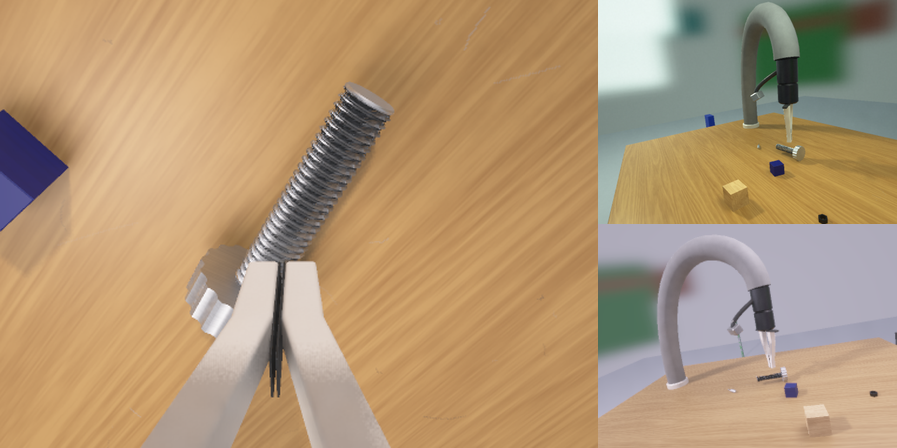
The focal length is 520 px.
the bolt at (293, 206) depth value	7.3 in
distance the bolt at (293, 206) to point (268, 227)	0.5 in
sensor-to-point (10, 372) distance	10.4 in
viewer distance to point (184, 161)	8.3 in
